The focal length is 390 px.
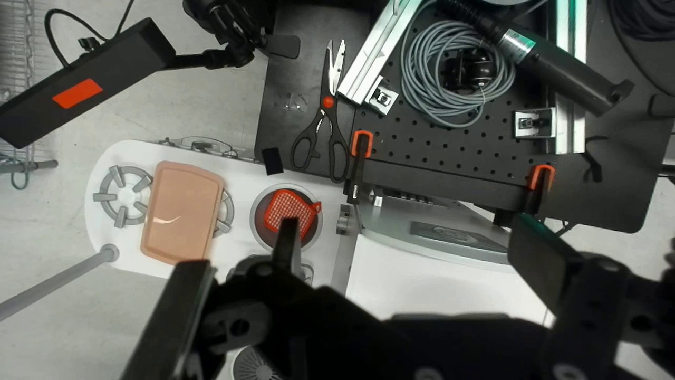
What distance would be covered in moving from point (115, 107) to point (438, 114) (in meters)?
1.20

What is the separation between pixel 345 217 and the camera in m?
0.73

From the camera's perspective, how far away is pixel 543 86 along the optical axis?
54.5 centimetres

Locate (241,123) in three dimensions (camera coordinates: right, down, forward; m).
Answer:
(-0.321, -0.223, 1.306)

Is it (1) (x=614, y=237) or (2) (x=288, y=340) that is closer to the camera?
(2) (x=288, y=340)

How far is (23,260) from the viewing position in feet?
4.66

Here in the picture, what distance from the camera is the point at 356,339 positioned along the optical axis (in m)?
0.08

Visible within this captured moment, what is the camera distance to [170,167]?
2.761 ft

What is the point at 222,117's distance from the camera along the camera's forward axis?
4.293ft

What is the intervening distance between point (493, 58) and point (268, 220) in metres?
0.57

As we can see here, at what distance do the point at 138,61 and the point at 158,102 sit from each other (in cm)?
111.7

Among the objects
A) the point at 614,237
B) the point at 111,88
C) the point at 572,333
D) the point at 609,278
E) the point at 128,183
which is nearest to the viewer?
the point at 572,333

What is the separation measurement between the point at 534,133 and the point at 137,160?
0.79 m

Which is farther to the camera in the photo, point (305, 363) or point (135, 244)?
point (135, 244)

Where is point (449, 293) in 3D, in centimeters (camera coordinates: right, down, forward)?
(14.1, 13.0, 48.3)

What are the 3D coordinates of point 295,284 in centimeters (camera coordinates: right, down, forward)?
(-1.1, 2.6, 10.7)

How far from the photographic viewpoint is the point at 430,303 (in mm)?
486

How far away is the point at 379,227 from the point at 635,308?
374mm

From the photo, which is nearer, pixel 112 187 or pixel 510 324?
pixel 510 324

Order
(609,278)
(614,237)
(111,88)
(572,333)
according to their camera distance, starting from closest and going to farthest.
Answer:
(572,333)
(609,278)
(111,88)
(614,237)

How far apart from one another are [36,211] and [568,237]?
1.87 m

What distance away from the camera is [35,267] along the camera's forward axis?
4.665 ft

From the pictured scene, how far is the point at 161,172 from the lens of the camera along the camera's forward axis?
2.768 ft
